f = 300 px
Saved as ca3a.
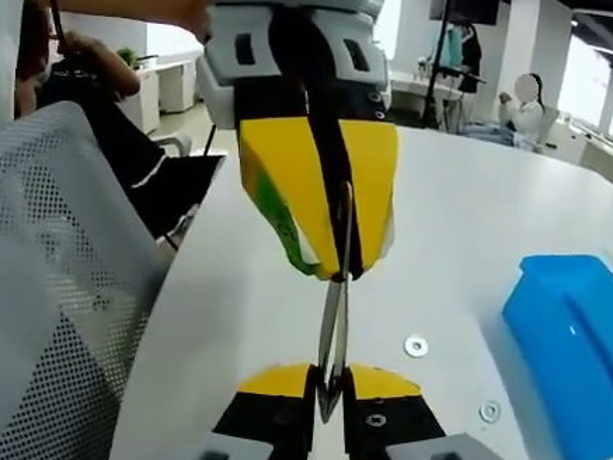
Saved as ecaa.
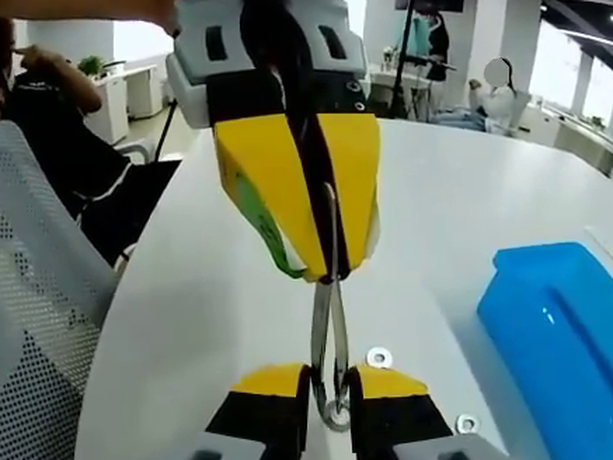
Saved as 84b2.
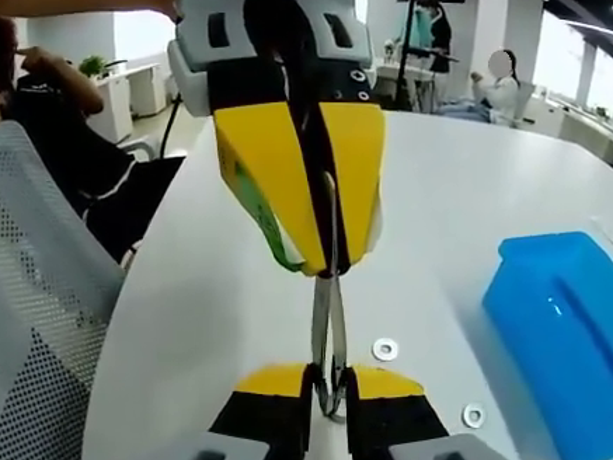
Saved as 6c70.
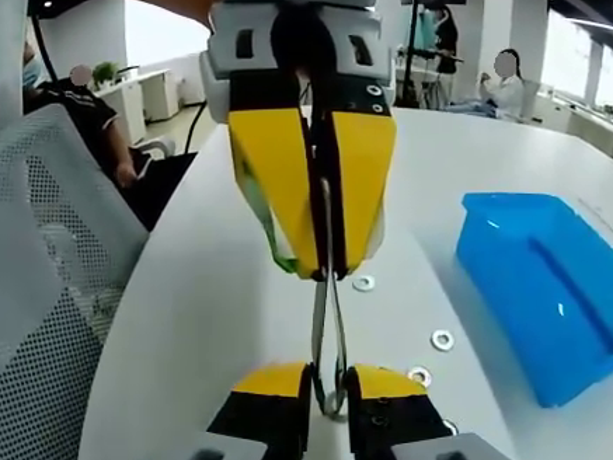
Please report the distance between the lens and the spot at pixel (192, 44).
352.1 cm
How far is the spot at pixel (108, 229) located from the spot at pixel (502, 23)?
459.5 cm
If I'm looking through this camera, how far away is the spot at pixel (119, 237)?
23.3 cm
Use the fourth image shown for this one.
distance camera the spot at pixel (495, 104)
189.1 cm
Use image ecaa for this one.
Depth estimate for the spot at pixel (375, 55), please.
355.9 cm
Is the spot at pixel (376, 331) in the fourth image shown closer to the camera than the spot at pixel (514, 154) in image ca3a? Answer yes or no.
yes
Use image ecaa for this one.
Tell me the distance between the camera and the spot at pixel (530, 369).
12.6 cm
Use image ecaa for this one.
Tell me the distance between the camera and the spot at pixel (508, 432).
11.1 cm
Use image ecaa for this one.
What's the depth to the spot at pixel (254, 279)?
21.4 cm
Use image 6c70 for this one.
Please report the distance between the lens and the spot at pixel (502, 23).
259.6 cm
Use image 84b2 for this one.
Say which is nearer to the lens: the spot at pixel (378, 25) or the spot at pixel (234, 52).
the spot at pixel (234, 52)
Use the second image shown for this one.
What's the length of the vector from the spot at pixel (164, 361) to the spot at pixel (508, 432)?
20.9 cm
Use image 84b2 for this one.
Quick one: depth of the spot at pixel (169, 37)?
330.7 cm
